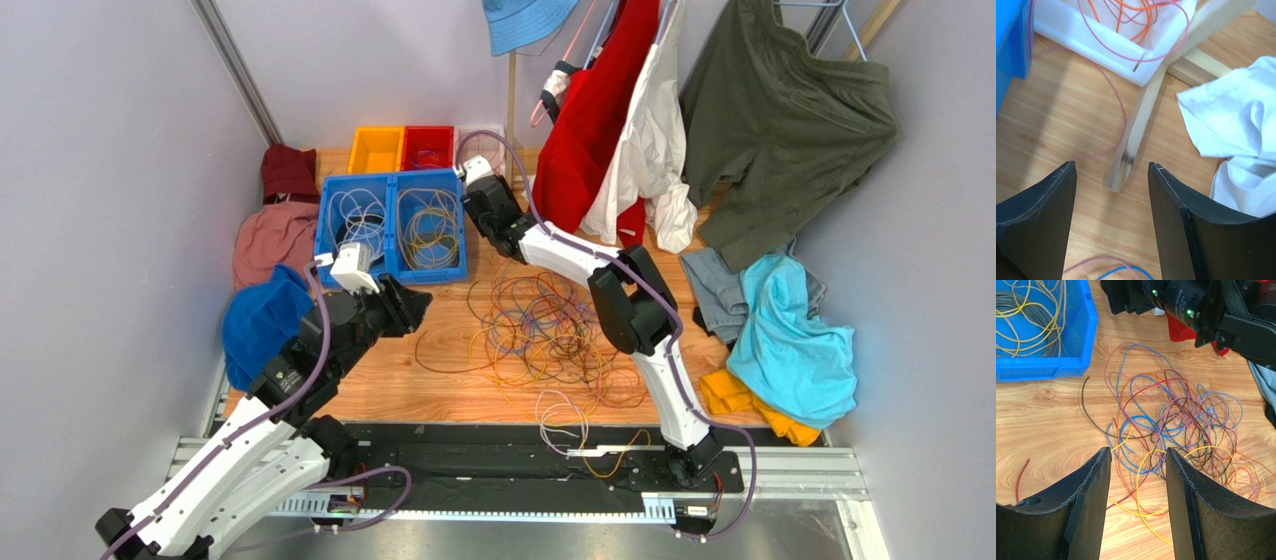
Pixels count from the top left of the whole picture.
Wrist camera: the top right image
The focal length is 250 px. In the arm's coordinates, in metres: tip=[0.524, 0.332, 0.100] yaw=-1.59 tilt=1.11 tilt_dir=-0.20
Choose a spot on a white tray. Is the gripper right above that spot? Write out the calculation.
White tray: at (1101, 41)
Going straight down, the gripper lands at: (1085, 174)
Offset right in the picture ≈ 0.002 m
Offset up in the picture ≈ 0.102 m
Picture right, in the arm's axes = (cos(yaw), sin(yaw)) = (cos(-1.59), sin(-1.59)) = (-0.019, -1.000)
Picture up, in the arm's axes = (-sin(yaw), cos(yaw)) = (1.000, -0.019)
Move = offset right × picture right + offset up × picture up = 0.002 × (-0.019, -1.000) + 0.102 × (1.000, -0.019) = (0.102, -0.004) m
Goal = tip + move = (0.524, 0.332) + (0.102, -0.004) = (0.626, 0.328) m
Length of the move = √(0.102² + (-0.004)²) = 0.102 m
Lined up (within 0.02 m)? 0.102 ≥ 0.02, so no
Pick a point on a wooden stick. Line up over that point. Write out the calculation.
Wooden stick: at (1142, 123)
Going straight down, the gripper lands at: (1085, 174)
Offset right in the picture ≈ 0.044 m
Offset up in the picture ≈ 0.044 m
Picture right, in the arm's axes = (cos(yaw), sin(yaw)) = (cos(-1.59), sin(-1.59)) = (-0.019, -1.000)
Picture up, in the arm's axes = (-sin(yaw), cos(yaw)) = (1.000, -0.019)
Move = offset right × picture right + offset up × picture up = 0.044 × (-0.019, -1.000) + 0.044 × (1.000, -0.019) = (0.043, -0.045) m
Goal = tip + move = (0.524, 0.332) + (0.043, -0.045) = (0.567, 0.287) m
Length of the move = √(0.043² + (-0.045)²) = 0.062 m
Already lined up (within 0.02 m)? 0.062 ≥ 0.02, so no
